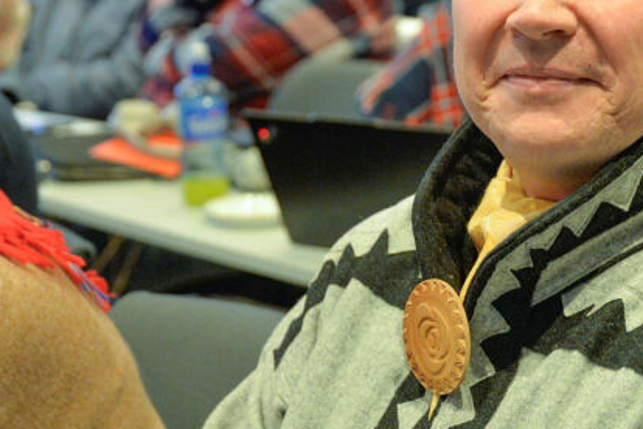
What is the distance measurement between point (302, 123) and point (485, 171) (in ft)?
3.50

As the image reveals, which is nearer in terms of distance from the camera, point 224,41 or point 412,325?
point 412,325

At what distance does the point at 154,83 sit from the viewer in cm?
423

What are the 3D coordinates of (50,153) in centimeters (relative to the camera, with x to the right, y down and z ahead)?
(-58, -13, 341)

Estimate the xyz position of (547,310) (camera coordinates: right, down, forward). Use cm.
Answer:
(18, 7, 121)

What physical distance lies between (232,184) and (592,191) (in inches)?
74.4

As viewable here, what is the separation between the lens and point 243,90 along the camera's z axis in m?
3.92

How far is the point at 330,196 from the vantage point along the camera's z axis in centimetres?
252

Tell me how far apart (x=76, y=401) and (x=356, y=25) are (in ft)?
8.41

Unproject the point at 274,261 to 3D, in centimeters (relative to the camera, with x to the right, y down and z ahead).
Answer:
(-8, 8, 259)

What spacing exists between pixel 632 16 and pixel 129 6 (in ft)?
12.2

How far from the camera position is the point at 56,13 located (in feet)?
16.5

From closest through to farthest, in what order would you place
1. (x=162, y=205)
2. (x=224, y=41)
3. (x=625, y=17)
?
(x=625, y=17)
(x=162, y=205)
(x=224, y=41)

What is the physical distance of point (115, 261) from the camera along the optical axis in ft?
11.0

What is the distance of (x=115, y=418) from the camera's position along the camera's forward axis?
152 cm

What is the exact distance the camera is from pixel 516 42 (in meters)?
1.23

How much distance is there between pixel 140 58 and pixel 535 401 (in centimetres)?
350

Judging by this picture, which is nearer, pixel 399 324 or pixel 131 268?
pixel 399 324

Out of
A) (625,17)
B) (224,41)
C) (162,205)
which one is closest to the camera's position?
(625,17)

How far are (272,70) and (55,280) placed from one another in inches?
95.2

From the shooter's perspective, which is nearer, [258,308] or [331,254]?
[331,254]

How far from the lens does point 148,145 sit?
11.2 feet

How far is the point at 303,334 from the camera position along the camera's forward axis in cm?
142
